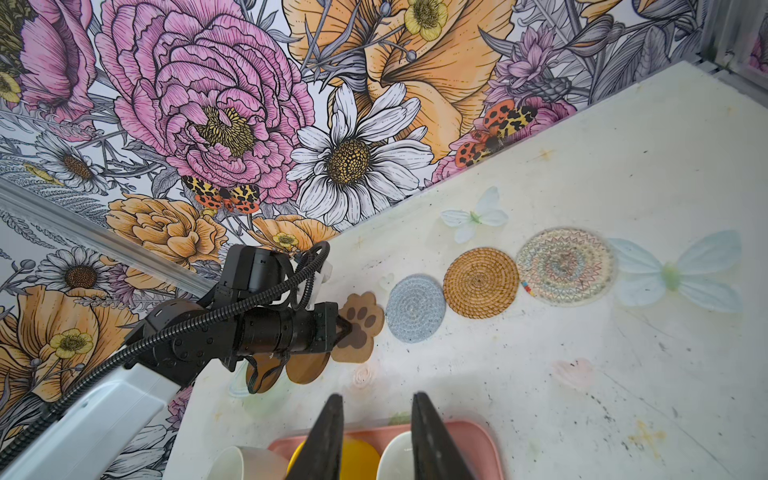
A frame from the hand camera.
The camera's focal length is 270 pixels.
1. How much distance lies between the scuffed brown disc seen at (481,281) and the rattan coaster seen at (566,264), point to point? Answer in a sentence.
The actual distance between the scuffed brown disc seen at (481,281) and the rattan coaster seen at (566,264) is close to 106 mm.
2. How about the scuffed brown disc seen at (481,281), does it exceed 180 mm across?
Nope
